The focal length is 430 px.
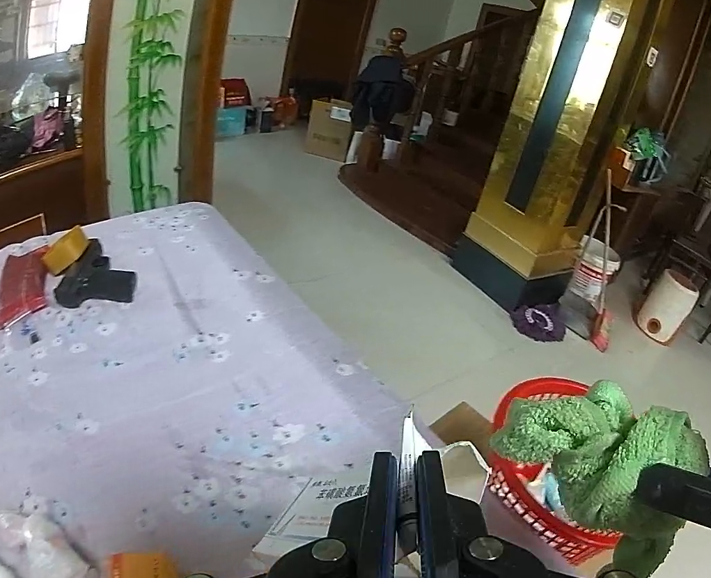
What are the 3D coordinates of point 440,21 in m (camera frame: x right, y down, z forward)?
(0.979, -3.603, 4.810)

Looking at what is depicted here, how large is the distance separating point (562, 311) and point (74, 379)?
2192 mm

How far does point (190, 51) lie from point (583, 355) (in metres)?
2.000

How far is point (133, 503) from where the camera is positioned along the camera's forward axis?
0.278m

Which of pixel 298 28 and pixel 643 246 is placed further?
pixel 298 28

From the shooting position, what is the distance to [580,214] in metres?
1.915

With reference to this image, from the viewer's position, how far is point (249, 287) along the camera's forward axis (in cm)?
53.8

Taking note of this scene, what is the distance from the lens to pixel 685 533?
1.010m

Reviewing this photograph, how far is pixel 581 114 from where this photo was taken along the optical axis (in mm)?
1542

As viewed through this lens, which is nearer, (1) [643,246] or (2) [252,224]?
(2) [252,224]

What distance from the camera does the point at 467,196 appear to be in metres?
2.627

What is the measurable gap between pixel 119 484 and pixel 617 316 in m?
2.632

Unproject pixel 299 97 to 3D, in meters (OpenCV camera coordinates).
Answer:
(-0.655, -2.128, 4.404)

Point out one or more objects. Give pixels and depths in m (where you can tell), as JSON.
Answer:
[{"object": "red mesh basket", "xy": [533, 517]}, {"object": "towel", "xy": [605, 447], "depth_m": 0.147}, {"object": "red pouch", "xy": [19, 287]}, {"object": "flowered purple tablecloth", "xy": [145, 392], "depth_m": 0.374}, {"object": "opened white cardboard box", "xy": [311, 502], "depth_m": 0.142}]

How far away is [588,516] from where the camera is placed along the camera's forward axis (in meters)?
0.142

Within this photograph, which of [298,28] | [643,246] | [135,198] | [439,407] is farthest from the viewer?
[298,28]

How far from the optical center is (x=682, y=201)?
10.534 feet

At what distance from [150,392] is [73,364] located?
0.108m
